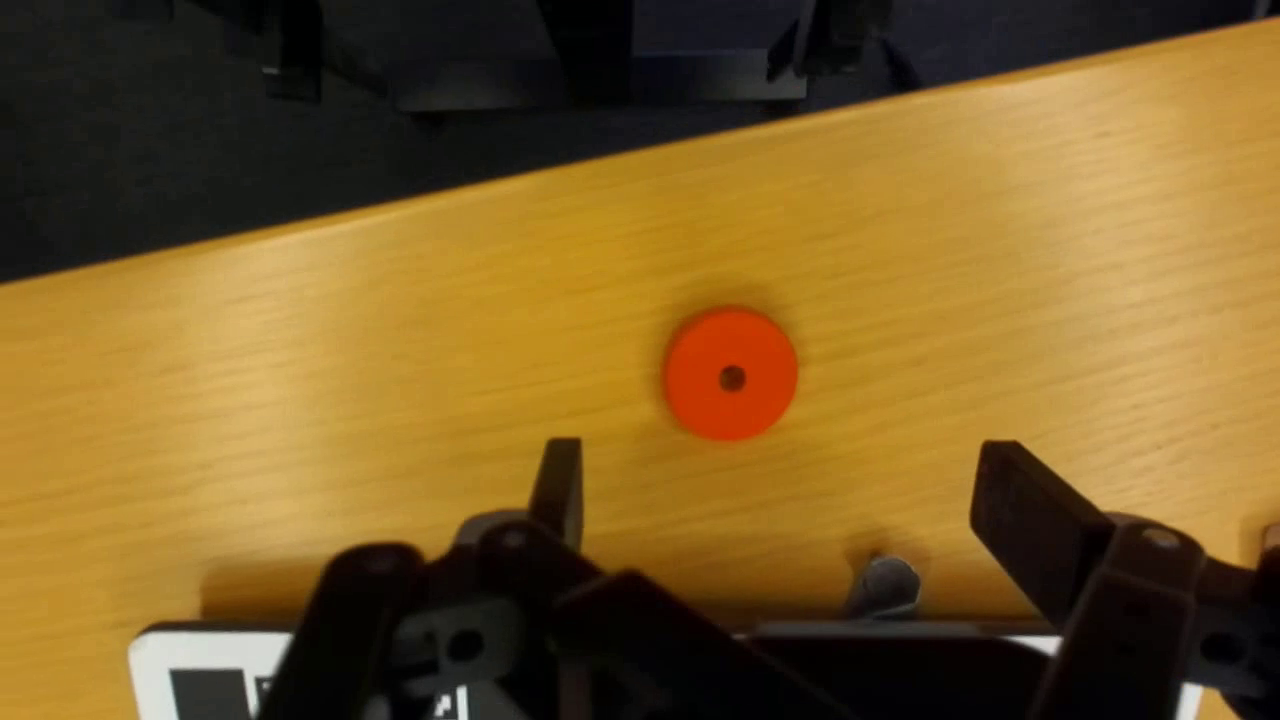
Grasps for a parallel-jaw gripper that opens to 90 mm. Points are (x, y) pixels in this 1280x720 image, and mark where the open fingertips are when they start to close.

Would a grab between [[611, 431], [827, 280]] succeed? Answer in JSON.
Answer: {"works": true}

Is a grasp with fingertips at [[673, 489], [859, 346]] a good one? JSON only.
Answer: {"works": false, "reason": "slips"}

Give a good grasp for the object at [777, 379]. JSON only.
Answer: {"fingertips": [[638, 427], [818, 313]]}

